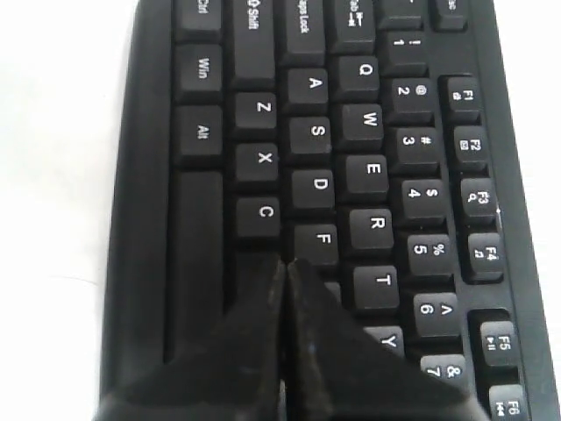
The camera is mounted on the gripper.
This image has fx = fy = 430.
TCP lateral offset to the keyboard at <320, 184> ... right by 1.3 cm
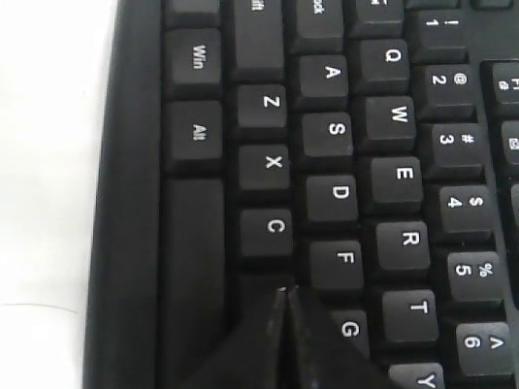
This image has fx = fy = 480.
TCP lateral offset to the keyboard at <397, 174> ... right by 3.2 cm
